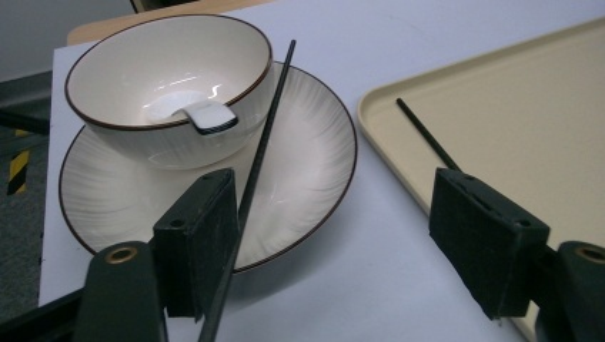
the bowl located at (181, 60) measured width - 10.7 cm
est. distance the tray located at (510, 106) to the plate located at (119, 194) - 30.3 cm
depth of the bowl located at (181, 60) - 21.8 cm
